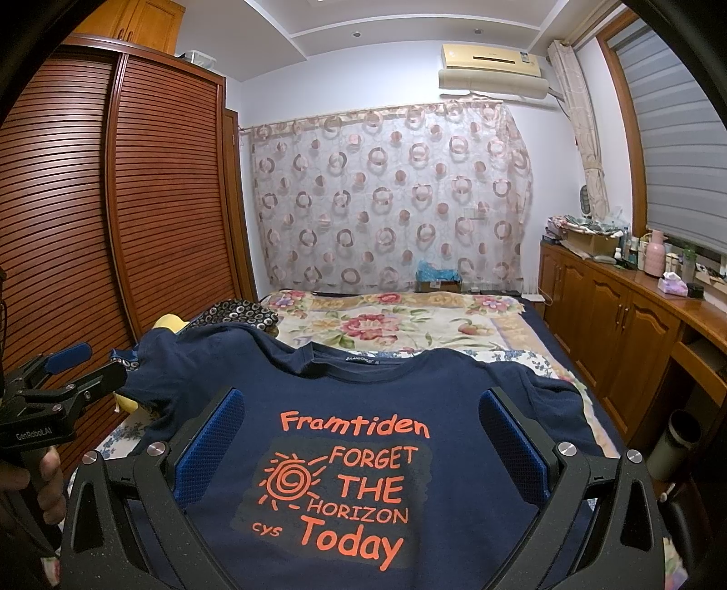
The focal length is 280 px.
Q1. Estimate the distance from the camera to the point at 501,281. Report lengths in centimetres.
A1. 195

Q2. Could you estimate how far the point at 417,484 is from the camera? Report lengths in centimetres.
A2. 22

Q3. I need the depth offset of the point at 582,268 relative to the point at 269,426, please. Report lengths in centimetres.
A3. 94

